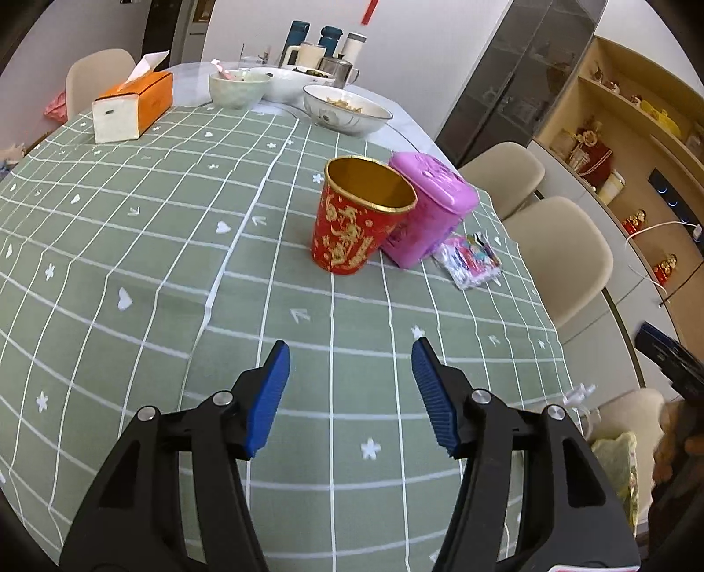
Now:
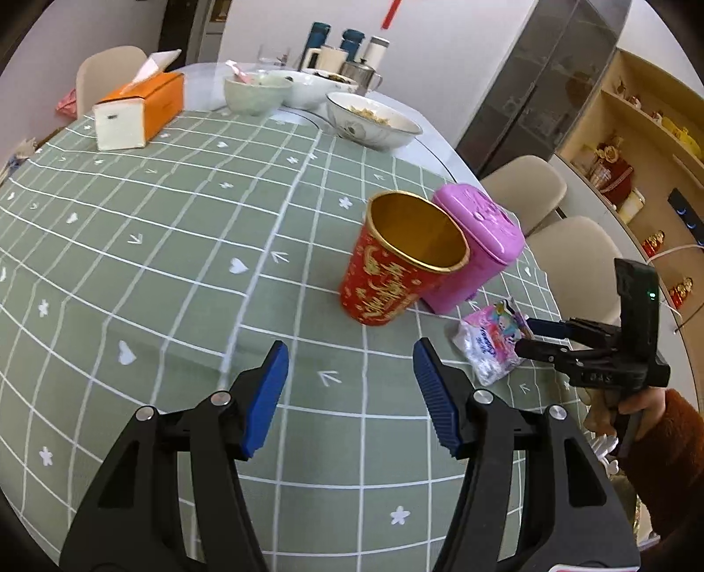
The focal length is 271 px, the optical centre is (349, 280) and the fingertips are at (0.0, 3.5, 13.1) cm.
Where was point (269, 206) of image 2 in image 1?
[250, 182]
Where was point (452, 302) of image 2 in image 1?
[414, 255]
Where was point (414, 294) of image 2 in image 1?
[370, 237]
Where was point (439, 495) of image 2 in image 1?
[409, 435]
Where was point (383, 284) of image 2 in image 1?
[342, 227]
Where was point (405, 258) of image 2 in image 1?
[356, 200]
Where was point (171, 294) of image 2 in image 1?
[165, 251]
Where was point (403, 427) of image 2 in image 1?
[370, 362]
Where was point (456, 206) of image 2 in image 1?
[407, 167]
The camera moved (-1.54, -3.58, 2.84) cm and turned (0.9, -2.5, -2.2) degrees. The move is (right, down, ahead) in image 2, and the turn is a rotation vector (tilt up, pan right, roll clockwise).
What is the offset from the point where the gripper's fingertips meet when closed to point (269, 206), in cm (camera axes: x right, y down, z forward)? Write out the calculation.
Match in image 1: (250, 182)
Lens distortion: too large to triangulate
Estimated depth ≈ 24.2 cm
Right of the camera ≈ -7.6 cm
Down from the camera ≈ -7.0 cm
Offset = (right, down, depth) - fingertips = (-7.6, -7.0, 24.2) - (0.0, 3.5, 13.1) = (-7.6, -10.5, 11.1) cm
Between the fingers? no
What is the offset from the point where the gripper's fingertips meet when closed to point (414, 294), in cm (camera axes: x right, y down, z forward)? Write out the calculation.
Match in image 1: (370, 237)
Lens distortion: small
With the camera's turn undone = (370, 237) rotated by (-0.9, 2.5, 2.2) degrees = (383, 242)
Disparity in y = 242 - 294 = -52 px
Pixels from centre = 242 - 280 = -38 px
Depth = (focal length * move down - pixels from centre * move ahead) / disparity = (271 * (-3.58) - (-38) * 2.84) / (-52) = (-970.18 - (-107.92)) / (-52) = -862.26 / (-52) = 16.6 cm
Right of the camera = (x - centre x) * depth / focal length = (414 - 349) * 16.6 / 271 = 4.0 cm
Down from the camera = (y - centre y) * depth / focal length = (294 - 280) * 16.6 / 271 = 0.9 cm
Offset = (right, down, depth) - fingertips = (4.0, 0.9, 16.6) - (0.0, 3.5, 13.1) = (4.0, -2.6, 3.5) cm
Between the fingers? no
